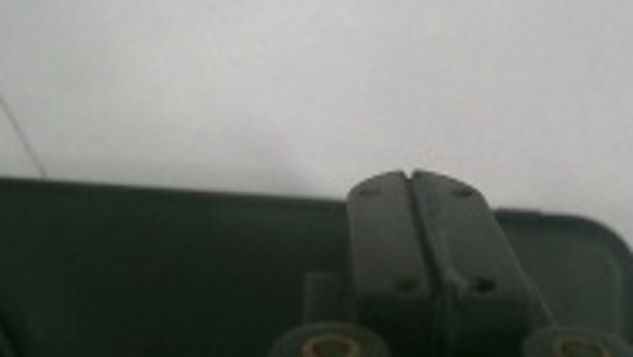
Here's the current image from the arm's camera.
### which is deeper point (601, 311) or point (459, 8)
point (459, 8)

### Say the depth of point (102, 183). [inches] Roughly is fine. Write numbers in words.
six inches

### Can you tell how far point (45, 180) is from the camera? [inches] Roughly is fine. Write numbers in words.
six inches

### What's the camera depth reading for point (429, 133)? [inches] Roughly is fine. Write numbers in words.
six inches

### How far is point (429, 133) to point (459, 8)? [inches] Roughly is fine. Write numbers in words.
one inch

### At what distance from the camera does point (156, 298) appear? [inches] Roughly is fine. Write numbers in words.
five inches

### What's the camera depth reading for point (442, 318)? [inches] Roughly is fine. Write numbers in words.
three inches

